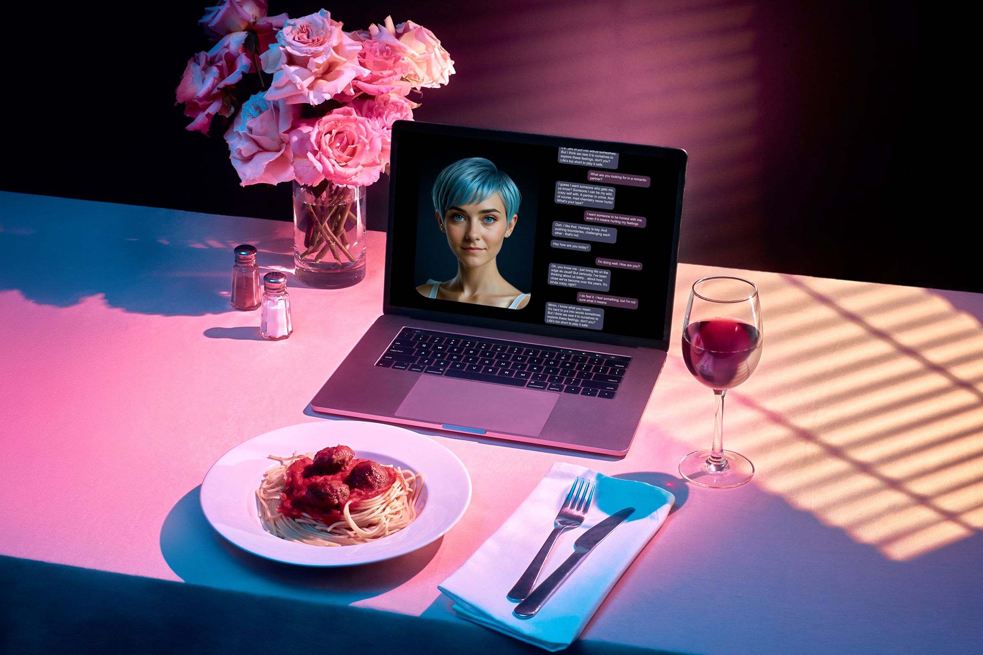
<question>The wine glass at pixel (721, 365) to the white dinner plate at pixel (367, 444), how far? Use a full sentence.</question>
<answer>In the real scene, the wine glass at pixel (721, 365) and the white dinner plate at pixel (367, 444) are separated by 0.35 m, point to point.</answer>
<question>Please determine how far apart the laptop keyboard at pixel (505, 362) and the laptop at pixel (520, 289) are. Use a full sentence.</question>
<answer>The real-world distance between the laptop keyboard at pixel (505, 362) and the laptop at pixel (520, 289) is approximately 0.11 m.</answer>
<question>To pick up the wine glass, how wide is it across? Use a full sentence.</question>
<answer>To fit around the wine glass, the fingers should spread 0.07 m.</answer>
